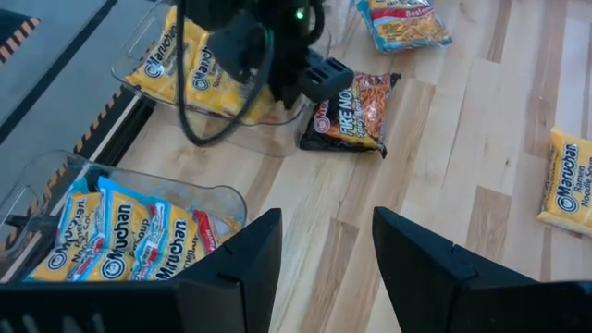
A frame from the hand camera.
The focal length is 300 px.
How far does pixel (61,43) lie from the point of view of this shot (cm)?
Around 173.4 cm.
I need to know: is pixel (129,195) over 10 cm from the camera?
Yep.
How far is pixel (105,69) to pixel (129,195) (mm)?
Around 1655 mm.
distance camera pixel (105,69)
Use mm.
Around 1630 mm.
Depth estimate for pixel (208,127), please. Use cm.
Around 46.4 cm.
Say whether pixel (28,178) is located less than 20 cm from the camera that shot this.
Nope.
